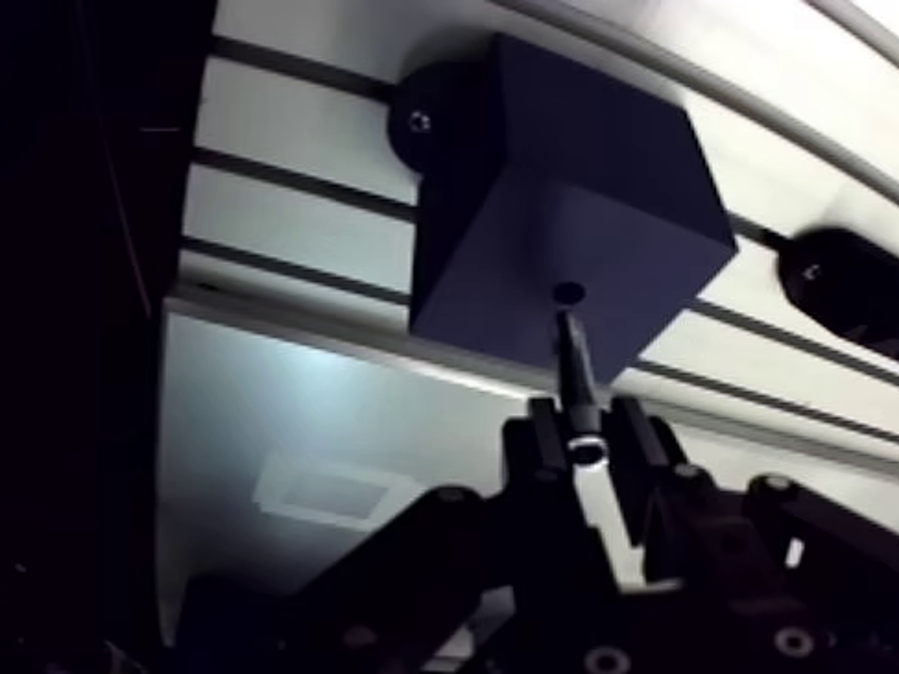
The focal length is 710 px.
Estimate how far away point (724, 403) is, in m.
0.383
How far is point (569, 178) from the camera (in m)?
0.176
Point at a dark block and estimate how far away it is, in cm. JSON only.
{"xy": [575, 202], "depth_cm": 17.9}
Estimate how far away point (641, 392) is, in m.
0.373
